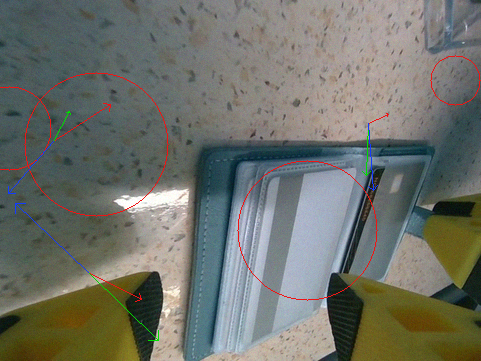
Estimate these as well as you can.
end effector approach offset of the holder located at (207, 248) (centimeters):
2.1
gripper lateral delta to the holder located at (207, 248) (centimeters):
left: 1.5
